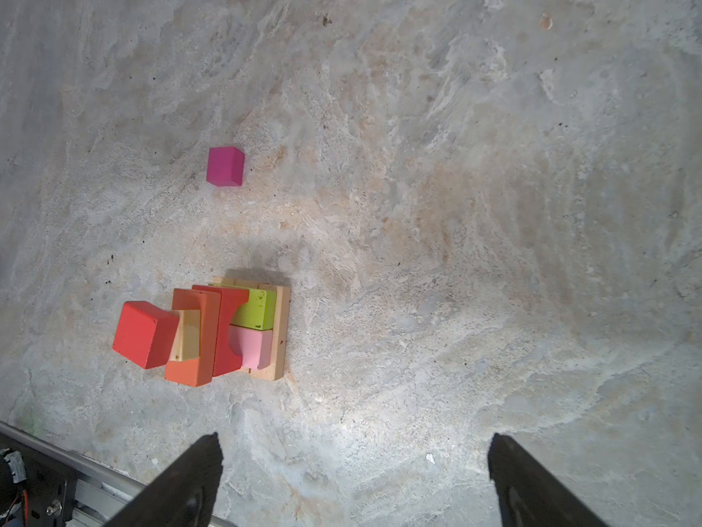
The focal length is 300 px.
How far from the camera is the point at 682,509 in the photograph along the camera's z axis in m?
0.164

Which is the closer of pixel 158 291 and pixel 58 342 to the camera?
pixel 158 291

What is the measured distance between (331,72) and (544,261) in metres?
0.228

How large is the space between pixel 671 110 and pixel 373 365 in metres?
0.251

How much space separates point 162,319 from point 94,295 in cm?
25.3

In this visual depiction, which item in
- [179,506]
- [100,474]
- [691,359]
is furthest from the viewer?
[100,474]

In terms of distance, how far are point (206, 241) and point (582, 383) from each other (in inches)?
12.98

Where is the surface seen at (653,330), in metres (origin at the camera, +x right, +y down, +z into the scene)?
(0.189, 0.039, 0.179)

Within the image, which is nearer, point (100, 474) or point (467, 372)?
point (467, 372)

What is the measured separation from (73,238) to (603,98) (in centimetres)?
53.7

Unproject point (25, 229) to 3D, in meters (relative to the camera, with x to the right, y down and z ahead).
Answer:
(-0.433, -0.042, 0.399)

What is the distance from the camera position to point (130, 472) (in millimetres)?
301

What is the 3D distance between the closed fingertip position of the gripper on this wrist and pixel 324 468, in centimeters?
17.9

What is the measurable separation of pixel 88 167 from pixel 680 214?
55.8 cm

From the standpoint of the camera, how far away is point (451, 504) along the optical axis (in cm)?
20.3

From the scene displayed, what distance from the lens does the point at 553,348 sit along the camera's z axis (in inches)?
7.68

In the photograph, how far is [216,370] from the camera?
211mm

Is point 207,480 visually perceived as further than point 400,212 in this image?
No

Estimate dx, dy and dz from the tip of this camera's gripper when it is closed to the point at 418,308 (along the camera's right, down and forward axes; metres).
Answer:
(0.053, -0.023, 0.135)

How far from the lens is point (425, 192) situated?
0.769ft

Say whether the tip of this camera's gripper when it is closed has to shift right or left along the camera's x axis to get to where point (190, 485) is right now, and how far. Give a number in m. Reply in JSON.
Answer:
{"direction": "left", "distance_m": 0.041}

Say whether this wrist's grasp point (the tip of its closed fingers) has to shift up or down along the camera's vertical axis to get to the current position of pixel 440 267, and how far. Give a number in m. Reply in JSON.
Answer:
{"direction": "up", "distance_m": 0.053}

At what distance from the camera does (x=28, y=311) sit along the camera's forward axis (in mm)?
382

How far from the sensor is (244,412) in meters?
0.265

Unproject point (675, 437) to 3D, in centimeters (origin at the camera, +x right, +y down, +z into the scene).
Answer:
(19.6, 9.8, 17.0)

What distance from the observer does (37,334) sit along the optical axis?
0.371m

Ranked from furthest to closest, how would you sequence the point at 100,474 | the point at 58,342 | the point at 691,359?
1. the point at 58,342
2. the point at 100,474
3. the point at 691,359
